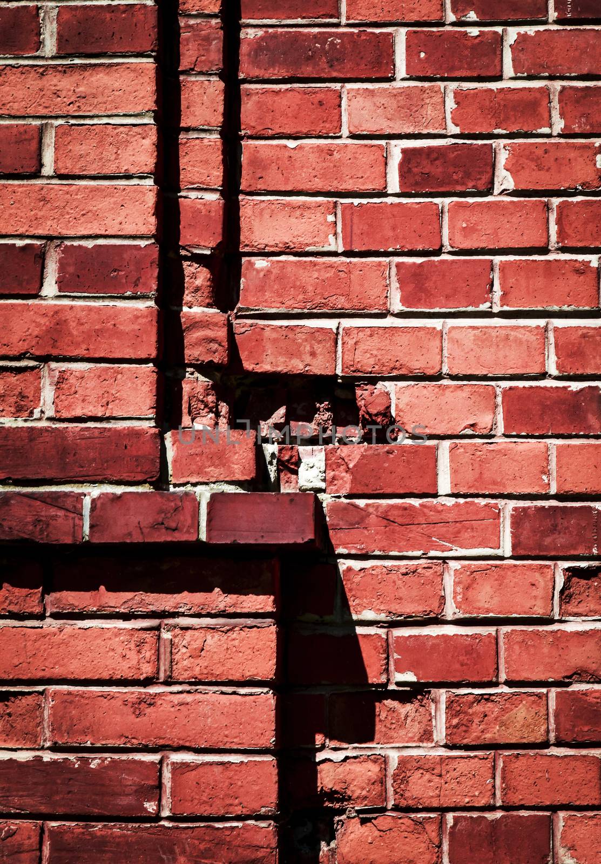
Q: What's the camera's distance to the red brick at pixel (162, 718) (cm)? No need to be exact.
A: 95 cm
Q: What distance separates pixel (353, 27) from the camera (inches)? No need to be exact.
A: 42 in
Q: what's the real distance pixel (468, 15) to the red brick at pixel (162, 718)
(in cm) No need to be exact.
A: 84 cm
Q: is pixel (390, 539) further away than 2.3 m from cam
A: No
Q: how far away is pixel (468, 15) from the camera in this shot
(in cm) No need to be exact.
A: 107 cm
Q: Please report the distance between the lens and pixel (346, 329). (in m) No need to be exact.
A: 1.05 m
